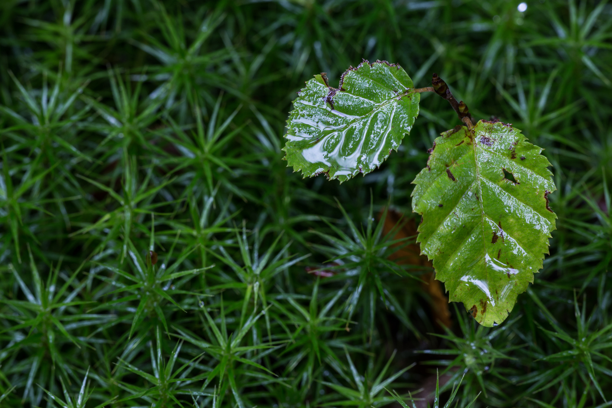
Tell me: the twig near [452, 101] or the decaying leaf near [418, 260], which is nearer the camera? the twig
